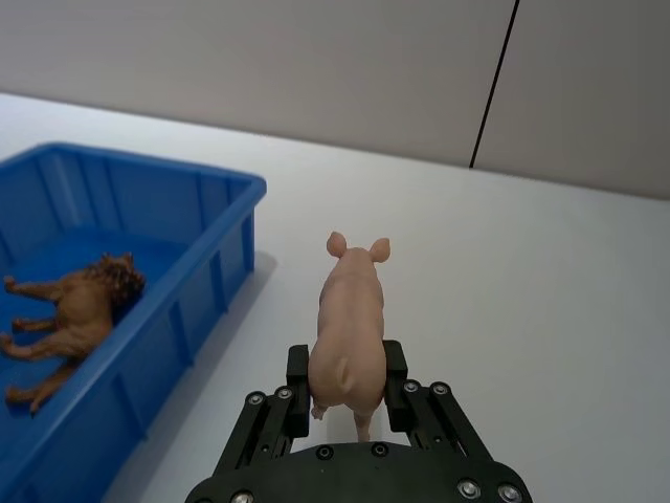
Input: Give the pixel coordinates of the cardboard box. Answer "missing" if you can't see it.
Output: missing
Input: Depth reading at the box near [198, 293], in inches? Answer "missing" if you can't see it.
Output: about 9.2 inches
Input: How far away from the viewer does the pink pig sit, in inches? Answer "missing" if you can't see it.
Output: about 6.5 inches
